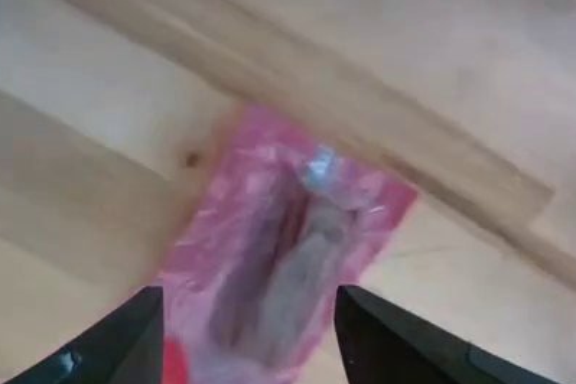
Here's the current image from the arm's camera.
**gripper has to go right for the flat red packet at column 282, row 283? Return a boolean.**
True

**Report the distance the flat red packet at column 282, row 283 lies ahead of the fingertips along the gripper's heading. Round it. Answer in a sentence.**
Along the tool axis, the flat red packet at column 282, row 283 sits beyond the tool tip by 5 cm.

